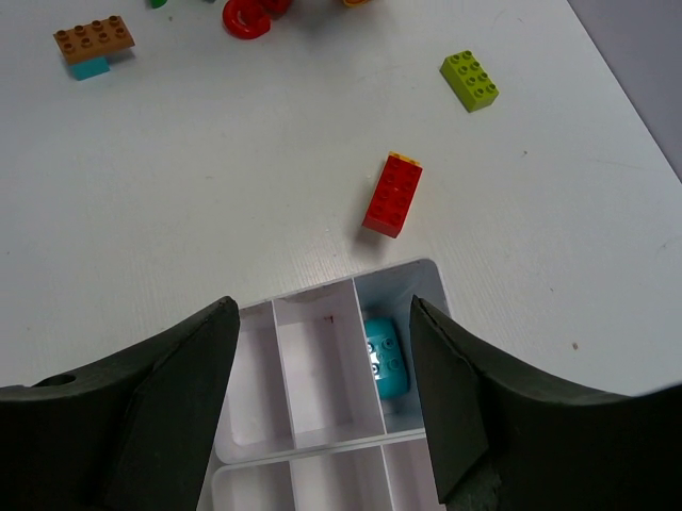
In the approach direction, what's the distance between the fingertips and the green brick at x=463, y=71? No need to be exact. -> 14 inches
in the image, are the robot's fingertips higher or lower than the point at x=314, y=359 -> Higher
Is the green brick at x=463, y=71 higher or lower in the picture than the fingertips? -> Higher
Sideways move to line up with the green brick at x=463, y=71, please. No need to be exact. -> Right by 5 inches
